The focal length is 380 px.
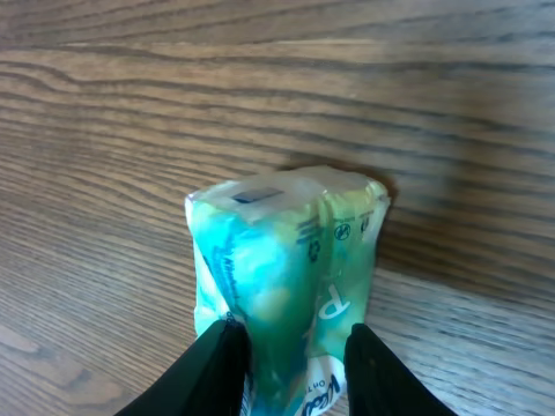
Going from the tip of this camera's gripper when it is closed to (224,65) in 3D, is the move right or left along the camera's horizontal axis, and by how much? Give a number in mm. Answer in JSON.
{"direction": "left", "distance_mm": 20}

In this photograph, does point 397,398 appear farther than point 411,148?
No

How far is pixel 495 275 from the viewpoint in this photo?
101 millimetres

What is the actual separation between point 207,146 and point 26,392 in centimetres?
22.2

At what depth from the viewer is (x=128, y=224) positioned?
16.6 cm

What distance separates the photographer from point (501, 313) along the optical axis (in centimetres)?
10.2

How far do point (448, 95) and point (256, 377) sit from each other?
0.281 feet

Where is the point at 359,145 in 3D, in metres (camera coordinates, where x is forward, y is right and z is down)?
(0.112, 0.024, -0.019)

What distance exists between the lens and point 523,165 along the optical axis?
9.3 centimetres

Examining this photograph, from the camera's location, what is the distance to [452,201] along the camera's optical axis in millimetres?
102

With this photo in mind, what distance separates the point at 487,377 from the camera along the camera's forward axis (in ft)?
0.35

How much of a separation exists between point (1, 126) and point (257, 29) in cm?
15.6

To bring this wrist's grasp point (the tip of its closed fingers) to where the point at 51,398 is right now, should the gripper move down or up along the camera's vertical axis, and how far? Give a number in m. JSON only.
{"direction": "down", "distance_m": 0.081}

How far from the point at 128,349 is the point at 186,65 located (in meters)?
0.14

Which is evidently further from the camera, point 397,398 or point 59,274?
point 59,274

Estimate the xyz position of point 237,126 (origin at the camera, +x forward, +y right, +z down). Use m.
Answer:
(0.130, -0.014, -0.028)

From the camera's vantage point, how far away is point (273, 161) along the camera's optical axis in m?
0.13

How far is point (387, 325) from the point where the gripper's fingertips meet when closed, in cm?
4.0

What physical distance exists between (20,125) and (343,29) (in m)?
0.17

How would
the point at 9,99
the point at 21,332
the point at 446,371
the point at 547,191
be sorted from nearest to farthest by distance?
1. the point at 547,191
2. the point at 446,371
3. the point at 9,99
4. the point at 21,332

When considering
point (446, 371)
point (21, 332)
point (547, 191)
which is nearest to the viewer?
point (547, 191)

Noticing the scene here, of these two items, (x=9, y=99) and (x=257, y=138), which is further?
(x=9, y=99)

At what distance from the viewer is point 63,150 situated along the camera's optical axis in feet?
0.58

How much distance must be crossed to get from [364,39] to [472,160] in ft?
0.15

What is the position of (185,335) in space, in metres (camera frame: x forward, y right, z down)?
(0.163, -0.040, 0.055)

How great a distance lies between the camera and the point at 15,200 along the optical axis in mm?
204

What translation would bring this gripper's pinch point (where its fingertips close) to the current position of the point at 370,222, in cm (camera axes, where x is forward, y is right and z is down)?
(0.9, 2.3, -3.0)
